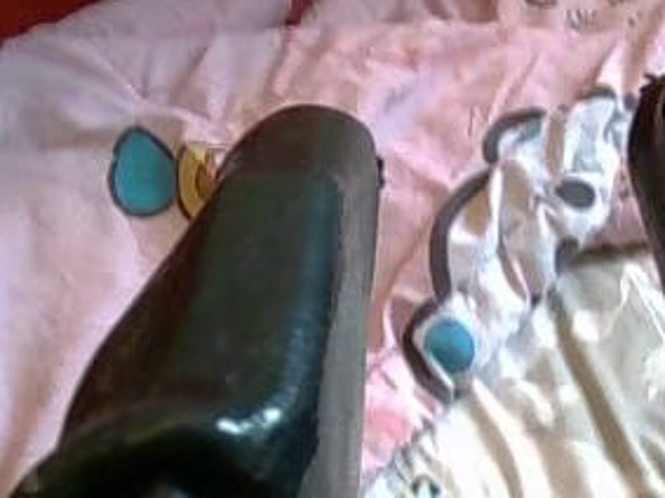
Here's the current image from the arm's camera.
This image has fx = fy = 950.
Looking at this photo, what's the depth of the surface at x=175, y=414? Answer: ~76 millimetres
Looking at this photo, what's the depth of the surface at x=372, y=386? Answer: ~468 millimetres
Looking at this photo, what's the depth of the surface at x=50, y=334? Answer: ~467 millimetres
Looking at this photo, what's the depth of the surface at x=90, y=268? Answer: ~492 millimetres
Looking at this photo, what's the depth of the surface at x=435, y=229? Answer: ~500 millimetres
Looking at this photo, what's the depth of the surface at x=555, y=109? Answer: ~539 millimetres
